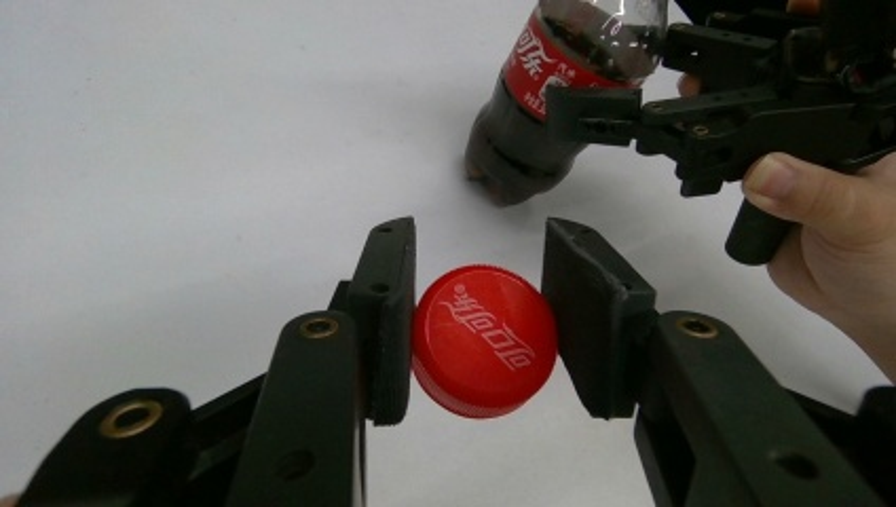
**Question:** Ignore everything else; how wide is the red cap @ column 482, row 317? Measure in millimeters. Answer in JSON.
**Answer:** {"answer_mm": 28}

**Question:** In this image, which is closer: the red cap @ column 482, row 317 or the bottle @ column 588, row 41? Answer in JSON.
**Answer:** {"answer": "red cap"}

